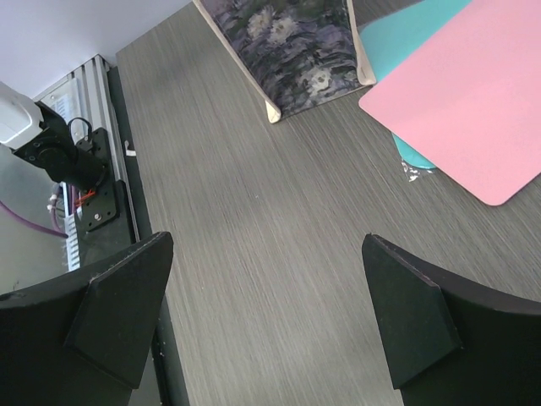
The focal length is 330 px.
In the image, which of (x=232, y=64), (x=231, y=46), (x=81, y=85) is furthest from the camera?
(x=81, y=85)

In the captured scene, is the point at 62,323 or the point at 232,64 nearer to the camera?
the point at 62,323

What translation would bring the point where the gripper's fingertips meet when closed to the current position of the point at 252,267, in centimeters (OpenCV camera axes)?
(-2.2, 6.6, 27.9)

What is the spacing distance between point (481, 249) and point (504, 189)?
0.068 metres

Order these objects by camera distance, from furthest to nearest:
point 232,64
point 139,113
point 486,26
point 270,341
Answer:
point 139,113
point 232,64
point 486,26
point 270,341

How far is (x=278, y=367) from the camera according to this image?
377 mm

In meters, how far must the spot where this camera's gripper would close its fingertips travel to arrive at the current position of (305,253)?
0.268

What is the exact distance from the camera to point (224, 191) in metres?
0.483

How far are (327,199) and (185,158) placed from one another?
244 millimetres

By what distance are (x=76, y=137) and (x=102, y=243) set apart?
9.84 inches

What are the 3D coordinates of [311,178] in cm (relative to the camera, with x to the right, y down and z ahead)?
(5.3, -3.1, 44.0)

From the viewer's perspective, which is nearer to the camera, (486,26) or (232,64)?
(486,26)

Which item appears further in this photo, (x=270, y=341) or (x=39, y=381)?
(x=270, y=341)

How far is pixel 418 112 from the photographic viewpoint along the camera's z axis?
41.3 cm

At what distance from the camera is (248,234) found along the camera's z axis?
446mm

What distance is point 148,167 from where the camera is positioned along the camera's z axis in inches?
21.82

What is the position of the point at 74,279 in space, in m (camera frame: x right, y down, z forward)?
(-0.053, 0.021, 0.088)

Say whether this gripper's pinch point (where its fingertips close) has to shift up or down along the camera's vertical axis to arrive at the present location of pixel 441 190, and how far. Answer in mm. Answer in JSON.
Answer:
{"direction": "up", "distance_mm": 31}

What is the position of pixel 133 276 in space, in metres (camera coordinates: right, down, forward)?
(-0.045, 0.024, 0.108)

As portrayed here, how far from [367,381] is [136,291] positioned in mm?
313

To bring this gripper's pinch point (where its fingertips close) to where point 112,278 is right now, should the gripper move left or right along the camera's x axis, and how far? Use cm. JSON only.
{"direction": "left", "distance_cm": 4.3}

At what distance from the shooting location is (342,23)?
14.63 inches

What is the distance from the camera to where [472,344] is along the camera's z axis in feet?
0.224

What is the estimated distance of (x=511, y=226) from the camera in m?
0.340

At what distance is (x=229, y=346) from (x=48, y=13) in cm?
68.3

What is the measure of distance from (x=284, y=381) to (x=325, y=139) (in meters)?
0.303

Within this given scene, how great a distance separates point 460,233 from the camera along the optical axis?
1.166 feet
